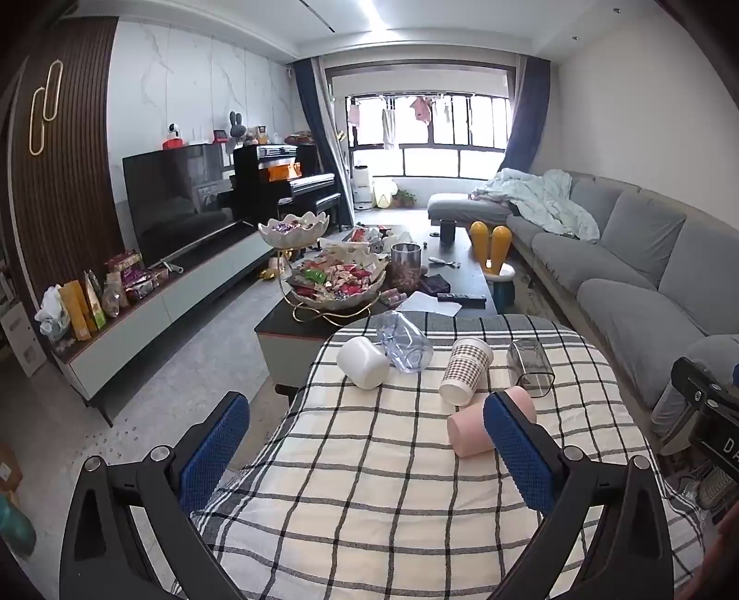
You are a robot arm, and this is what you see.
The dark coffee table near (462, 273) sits 1.047 meters from the camera.
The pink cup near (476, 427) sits 0.301 meters from the camera.
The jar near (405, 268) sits 0.885 meters from the camera.
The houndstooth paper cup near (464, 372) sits 0.386 meters from the camera.
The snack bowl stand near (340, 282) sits 0.784 meters from the camera.
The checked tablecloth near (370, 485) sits 0.298 meters from the camera.
